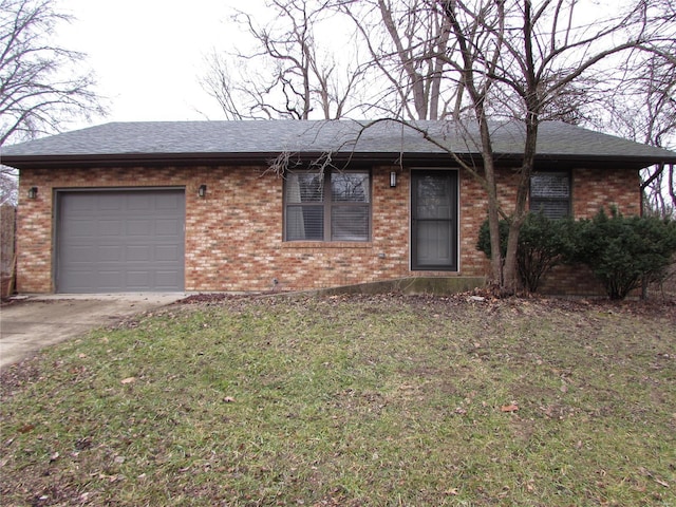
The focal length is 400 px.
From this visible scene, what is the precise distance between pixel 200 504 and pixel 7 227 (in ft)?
29.0

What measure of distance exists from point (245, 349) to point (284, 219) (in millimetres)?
4561

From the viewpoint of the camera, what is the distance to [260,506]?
2.24 meters

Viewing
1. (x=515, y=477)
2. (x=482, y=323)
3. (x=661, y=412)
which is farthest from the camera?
(x=482, y=323)

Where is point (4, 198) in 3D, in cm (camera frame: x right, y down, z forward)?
(-1881, -313, 2248)

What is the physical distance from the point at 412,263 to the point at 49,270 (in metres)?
7.83

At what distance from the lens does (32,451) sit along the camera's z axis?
281 cm

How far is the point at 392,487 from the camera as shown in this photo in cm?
237

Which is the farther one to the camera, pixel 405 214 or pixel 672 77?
pixel 405 214

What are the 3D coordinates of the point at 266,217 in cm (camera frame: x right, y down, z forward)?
(-153, -78, 855)

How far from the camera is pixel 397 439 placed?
2.82 m

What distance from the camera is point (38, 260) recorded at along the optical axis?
859 cm

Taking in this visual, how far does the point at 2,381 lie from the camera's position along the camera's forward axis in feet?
12.8

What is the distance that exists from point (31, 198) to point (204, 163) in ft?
12.6

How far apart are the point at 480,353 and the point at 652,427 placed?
5.17 ft

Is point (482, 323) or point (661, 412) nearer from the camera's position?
point (661, 412)

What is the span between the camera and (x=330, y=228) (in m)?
8.62

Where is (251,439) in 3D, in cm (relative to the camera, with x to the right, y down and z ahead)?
(-62, 133, 285)

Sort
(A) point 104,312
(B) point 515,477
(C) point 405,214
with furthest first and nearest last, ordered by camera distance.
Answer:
(C) point 405,214 → (A) point 104,312 → (B) point 515,477

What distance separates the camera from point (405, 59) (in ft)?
20.3

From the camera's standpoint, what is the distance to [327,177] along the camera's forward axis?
8719 millimetres

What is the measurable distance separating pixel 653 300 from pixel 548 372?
5.71 m

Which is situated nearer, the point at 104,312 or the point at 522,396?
the point at 522,396
